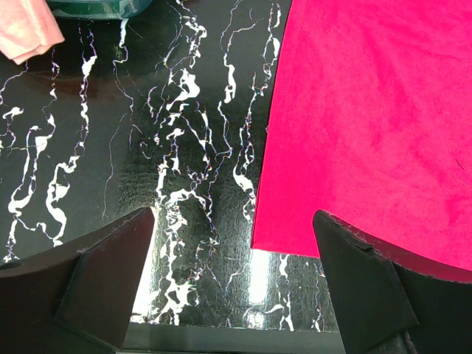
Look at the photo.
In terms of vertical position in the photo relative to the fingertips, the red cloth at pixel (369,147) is further up.
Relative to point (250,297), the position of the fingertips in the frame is higher.
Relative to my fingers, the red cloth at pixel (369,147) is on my right.
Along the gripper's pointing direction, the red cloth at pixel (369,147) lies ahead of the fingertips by 20.0 centimetres.
